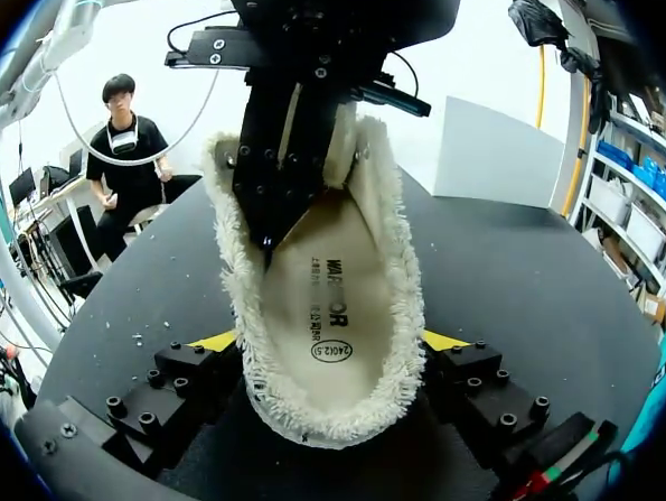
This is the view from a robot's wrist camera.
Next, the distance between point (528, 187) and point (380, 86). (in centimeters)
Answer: Roughly 37.4 cm.
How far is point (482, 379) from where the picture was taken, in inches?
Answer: Roughly 2.4 in.
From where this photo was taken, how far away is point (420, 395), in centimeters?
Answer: Roughly 9.4 cm.
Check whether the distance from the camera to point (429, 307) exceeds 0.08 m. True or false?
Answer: True.
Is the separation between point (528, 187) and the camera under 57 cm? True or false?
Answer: True.
